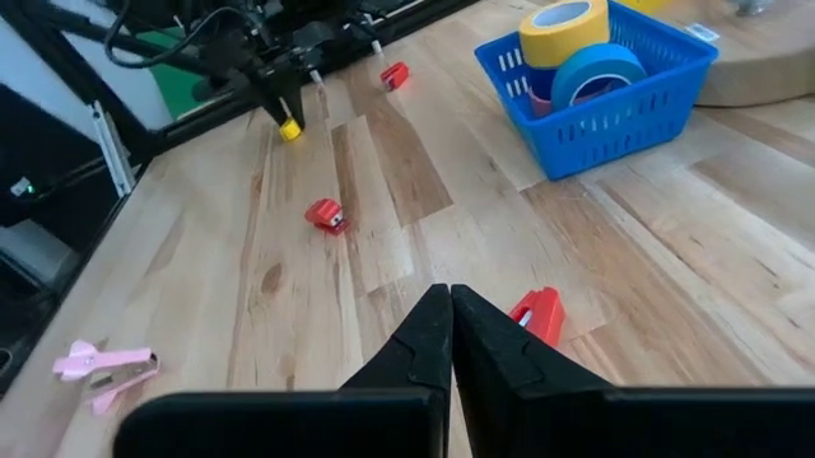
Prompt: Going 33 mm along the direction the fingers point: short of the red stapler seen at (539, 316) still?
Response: Yes

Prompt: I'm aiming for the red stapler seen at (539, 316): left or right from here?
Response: Right!

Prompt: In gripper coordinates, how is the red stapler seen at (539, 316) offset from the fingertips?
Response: Right by 50 mm, then down by 53 mm, then forward by 76 mm

